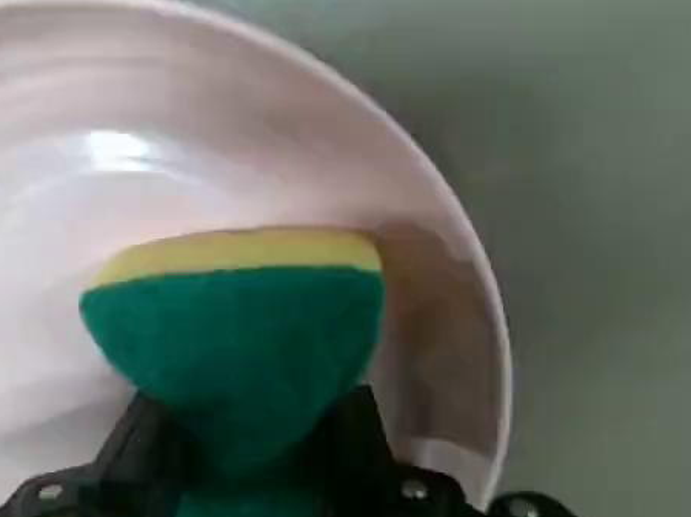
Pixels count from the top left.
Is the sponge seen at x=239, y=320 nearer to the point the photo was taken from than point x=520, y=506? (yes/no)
no
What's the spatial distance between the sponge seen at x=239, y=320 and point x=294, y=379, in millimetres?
17
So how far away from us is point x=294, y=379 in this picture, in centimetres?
12.9
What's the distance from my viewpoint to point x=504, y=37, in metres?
0.145
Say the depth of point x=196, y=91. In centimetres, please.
13.5
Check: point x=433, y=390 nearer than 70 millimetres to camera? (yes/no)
no
